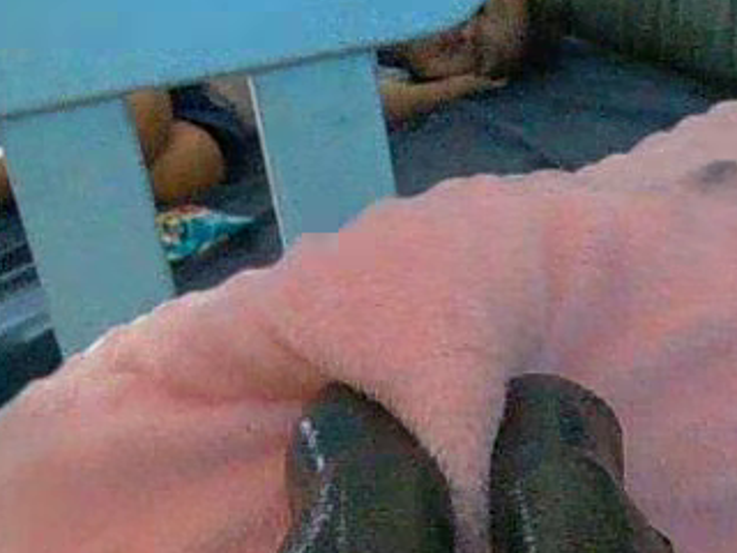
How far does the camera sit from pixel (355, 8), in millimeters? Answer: 319 mm.
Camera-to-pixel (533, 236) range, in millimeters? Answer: 116 mm.
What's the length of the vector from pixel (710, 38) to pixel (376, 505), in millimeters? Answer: 945 mm.
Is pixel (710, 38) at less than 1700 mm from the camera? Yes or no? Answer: Yes.
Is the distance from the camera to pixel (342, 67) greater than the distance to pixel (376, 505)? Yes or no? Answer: Yes.
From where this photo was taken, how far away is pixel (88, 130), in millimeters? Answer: 304 mm.
